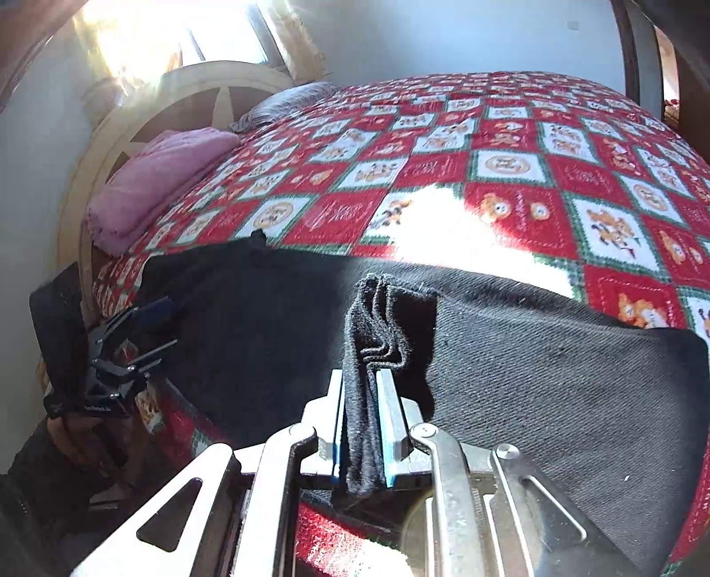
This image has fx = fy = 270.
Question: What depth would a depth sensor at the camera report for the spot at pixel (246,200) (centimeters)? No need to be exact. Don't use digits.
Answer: Thirty-eight centimetres

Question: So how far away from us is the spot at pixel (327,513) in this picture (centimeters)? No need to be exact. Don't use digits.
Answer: Thirteen centimetres

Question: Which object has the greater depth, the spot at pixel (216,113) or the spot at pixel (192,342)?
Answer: The spot at pixel (216,113)

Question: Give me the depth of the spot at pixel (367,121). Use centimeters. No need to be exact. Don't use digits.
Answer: Forty-nine centimetres

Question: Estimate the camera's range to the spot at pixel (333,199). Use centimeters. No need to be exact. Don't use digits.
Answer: Thirty centimetres

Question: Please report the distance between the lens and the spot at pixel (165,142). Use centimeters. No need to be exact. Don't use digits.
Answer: Sixty-five centimetres

